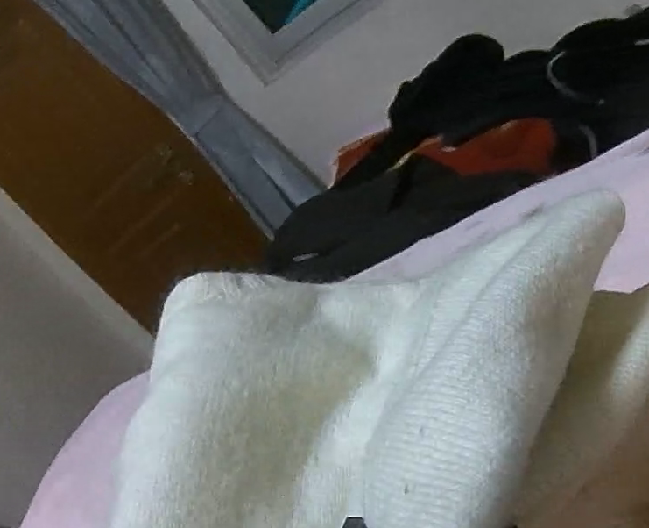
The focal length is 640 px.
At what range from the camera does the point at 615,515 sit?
9.15 inches

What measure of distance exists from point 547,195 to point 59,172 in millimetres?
2302

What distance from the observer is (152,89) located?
6.463 feet

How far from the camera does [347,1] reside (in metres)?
1.881

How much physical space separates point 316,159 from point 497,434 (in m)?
2.066

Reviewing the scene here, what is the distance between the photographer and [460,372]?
12.5cm

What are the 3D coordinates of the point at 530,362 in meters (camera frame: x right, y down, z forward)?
(0.041, 0.019, 0.123)

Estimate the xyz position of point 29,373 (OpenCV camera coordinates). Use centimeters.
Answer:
(-120.8, 39.1, 241.2)

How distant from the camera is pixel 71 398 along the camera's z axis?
2499 millimetres

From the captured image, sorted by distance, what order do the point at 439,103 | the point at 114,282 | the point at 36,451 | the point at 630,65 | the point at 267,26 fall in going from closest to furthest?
1. the point at 630,65
2. the point at 439,103
3. the point at 267,26
4. the point at 36,451
5. the point at 114,282

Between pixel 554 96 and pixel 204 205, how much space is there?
57.07 inches

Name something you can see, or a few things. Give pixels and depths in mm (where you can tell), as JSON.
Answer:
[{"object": "wooden door", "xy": [66, 142], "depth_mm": 2328}, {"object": "white garment", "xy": [343, 403]}]

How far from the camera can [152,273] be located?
8.441 feet

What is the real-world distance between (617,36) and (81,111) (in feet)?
6.024

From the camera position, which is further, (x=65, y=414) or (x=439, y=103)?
(x=65, y=414)

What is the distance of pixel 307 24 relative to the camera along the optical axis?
195.2 centimetres

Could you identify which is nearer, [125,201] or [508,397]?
[508,397]

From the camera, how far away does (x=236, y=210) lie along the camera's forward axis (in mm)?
2285
